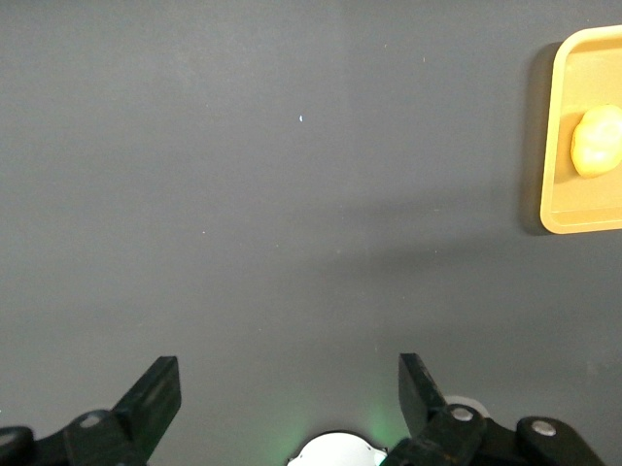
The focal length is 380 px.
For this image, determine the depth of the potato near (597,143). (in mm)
~478 millimetres.

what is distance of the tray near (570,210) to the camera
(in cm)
~54.9 centimetres.

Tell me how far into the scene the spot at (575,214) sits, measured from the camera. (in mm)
~545 millimetres.

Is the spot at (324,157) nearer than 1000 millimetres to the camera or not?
Yes.

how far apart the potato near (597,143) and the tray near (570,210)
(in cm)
~10.8 centimetres.

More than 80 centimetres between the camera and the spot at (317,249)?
No.

